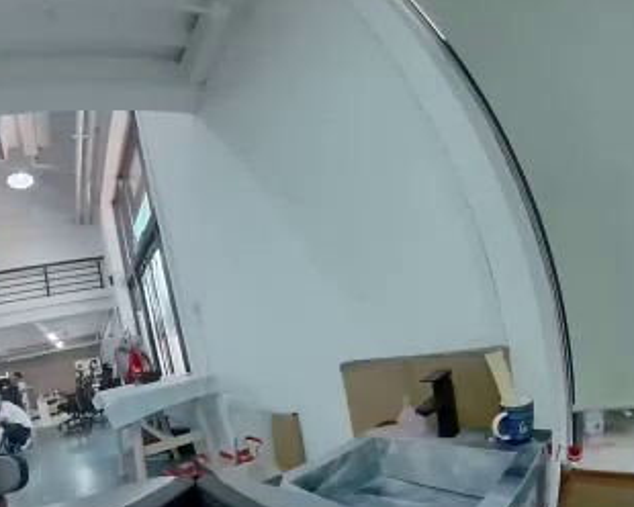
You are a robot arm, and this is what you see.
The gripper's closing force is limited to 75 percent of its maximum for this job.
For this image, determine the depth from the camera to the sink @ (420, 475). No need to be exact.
0.7m

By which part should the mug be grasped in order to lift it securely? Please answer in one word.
Handle

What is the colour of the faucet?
Black

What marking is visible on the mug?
The mug bears a light-coloured marking on its side.

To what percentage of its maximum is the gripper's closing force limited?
The gripper's closing force is limited to 75 percent of its maximum.

